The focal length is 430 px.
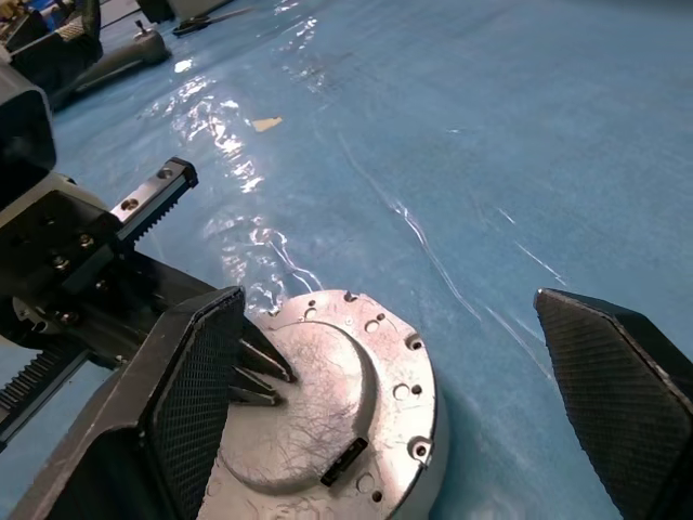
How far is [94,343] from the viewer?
0.136m

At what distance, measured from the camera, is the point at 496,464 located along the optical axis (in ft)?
0.471

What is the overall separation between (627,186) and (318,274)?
15.6 centimetres

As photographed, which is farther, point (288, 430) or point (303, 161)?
point (303, 161)

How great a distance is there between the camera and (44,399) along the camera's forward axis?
0.144 m

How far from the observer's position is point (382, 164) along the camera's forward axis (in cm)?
27.9

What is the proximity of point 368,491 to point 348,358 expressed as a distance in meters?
0.038

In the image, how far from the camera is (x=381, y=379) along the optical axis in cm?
13.3

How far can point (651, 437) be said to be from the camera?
0.209 ft

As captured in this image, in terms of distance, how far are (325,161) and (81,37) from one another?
0.612ft

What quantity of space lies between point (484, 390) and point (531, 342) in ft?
0.088

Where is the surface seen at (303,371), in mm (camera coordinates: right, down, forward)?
(-12, 34, 138)

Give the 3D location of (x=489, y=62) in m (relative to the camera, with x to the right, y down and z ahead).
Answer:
(0.111, -0.152, 0.317)

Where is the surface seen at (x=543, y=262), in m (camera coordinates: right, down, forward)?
(0.089, -0.001, 0.189)

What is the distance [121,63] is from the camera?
1.977 ft

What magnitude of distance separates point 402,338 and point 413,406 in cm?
2.3

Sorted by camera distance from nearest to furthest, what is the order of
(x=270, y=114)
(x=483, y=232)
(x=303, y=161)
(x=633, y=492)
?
1. (x=633, y=492)
2. (x=483, y=232)
3. (x=303, y=161)
4. (x=270, y=114)

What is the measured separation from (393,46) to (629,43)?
0.194m

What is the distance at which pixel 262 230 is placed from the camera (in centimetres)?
27.5

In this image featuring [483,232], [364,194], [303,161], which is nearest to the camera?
[483,232]

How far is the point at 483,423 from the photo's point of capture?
0.153 m

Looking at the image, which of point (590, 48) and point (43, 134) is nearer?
point (43, 134)

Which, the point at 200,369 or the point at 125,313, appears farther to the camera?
the point at 125,313
